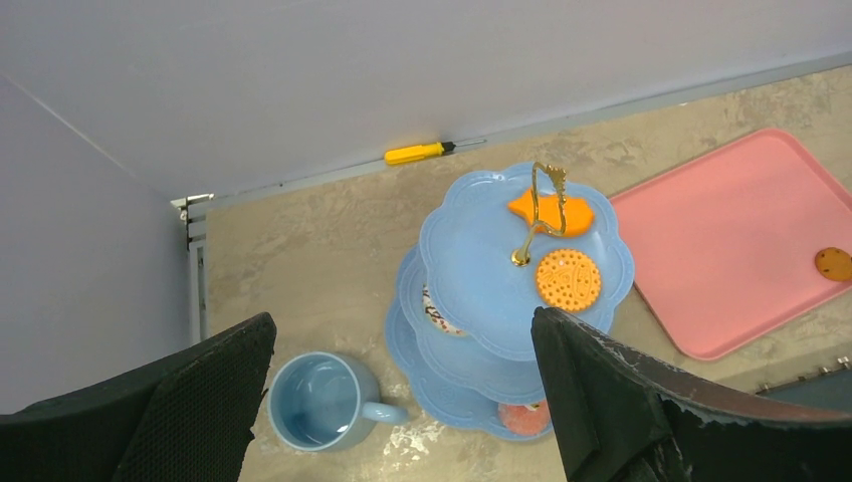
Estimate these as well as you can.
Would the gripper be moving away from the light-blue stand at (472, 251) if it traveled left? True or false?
true
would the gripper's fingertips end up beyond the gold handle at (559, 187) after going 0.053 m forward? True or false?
false
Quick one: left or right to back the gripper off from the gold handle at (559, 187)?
left
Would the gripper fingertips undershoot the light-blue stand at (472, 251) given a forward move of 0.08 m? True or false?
true
